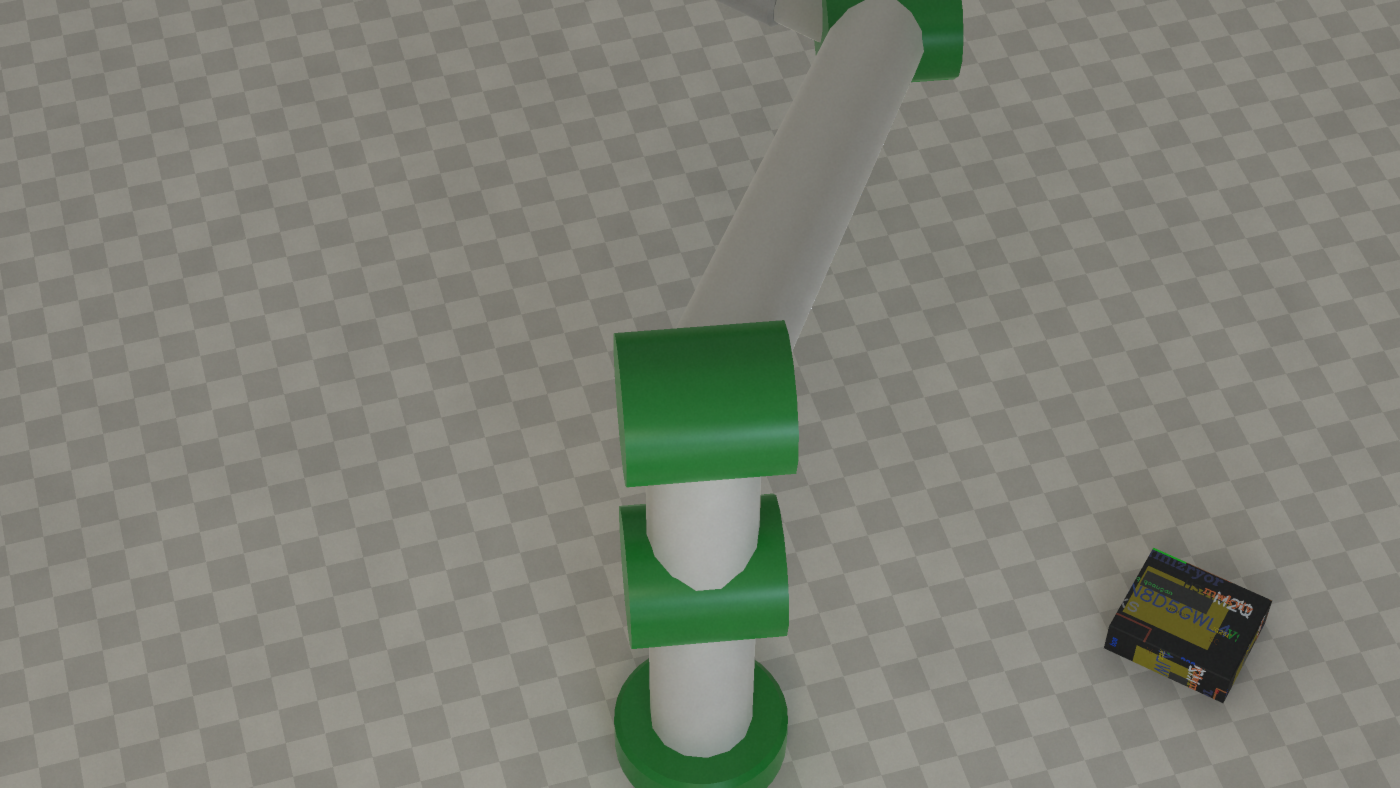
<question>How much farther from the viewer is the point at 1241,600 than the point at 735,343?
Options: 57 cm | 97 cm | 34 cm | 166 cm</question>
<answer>34 cm</answer>
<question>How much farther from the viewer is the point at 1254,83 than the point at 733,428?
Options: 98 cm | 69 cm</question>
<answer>69 cm</answer>
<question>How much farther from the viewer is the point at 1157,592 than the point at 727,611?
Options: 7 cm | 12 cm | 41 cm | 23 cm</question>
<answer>23 cm</answer>
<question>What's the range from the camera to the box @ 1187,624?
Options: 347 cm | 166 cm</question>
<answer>166 cm</answer>
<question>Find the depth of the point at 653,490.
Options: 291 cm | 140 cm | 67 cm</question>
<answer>140 cm</answer>
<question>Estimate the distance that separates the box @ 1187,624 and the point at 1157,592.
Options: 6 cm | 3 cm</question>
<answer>3 cm</answer>
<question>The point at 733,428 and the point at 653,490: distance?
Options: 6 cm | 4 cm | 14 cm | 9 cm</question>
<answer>9 cm</answer>
